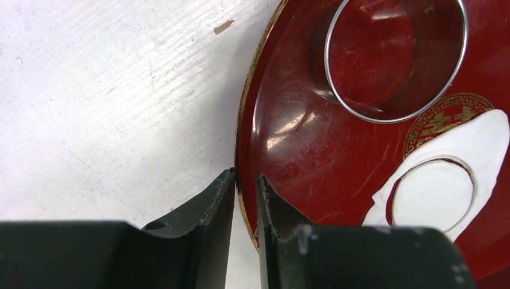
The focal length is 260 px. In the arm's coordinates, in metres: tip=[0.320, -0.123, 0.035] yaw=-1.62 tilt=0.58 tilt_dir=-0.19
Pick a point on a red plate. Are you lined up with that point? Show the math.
Red plate: at (328, 156)
Spot straight below the gripper: (244, 173)
Error right in the image: about 0.057 m
Error up in the image: about 0.004 m
Image right, in the arm's axes = (cos(yaw), sin(yaw)) = (cos(-1.62), sin(-1.62)) = (-0.049, -0.999)
Image up, in the arm's axes = (-sin(yaw), cos(yaw)) = (0.999, -0.049)
Move = error right * image right + error up * image up = 0.057 * (-0.049, -0.999) + 0.004 * (0.999, -0.049) = (0.001, -0.057) m
Goal = tip + move = (0.320, -0.123) + (0.001, -0.057) = (0.321, -0.180) m
Length of the move = sqrt(0.001^2 + (-0.057)^2) = 0.057 m
Lined up (within 0.02 m)? 0.057 >= 0.02, so no
